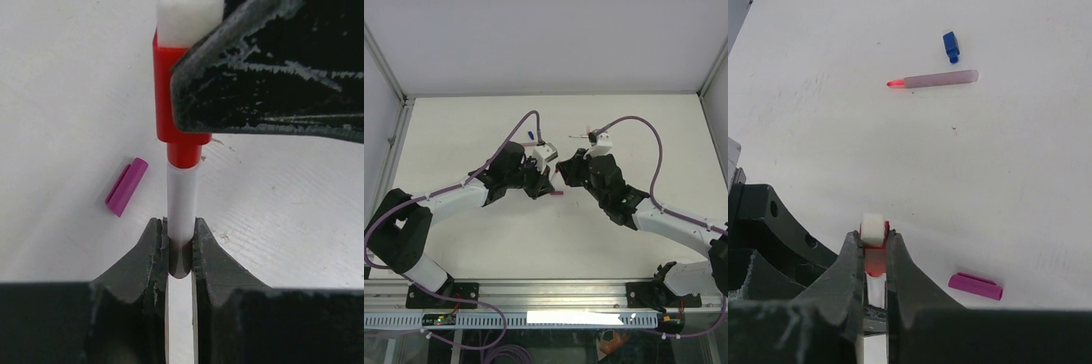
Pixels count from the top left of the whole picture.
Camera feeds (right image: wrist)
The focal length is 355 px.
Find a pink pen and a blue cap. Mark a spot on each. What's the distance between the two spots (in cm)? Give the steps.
Pink pen: pixel (938, 78), depth ≈ 37.1 cm
Blue cap: pixel (950, 48), depth ≈ 36.4 cm
Offset in the image plane ≈ 3.2 cm
Depth offset = 37.1 − 36.4 = 0.7 cm
Total distance = √(offset in the image plane² + depth offset²) = √(3.2² + 0.7²) = 3.3 cm
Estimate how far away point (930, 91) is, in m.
0.375
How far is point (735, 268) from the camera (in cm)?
14.7
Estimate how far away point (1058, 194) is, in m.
0.277
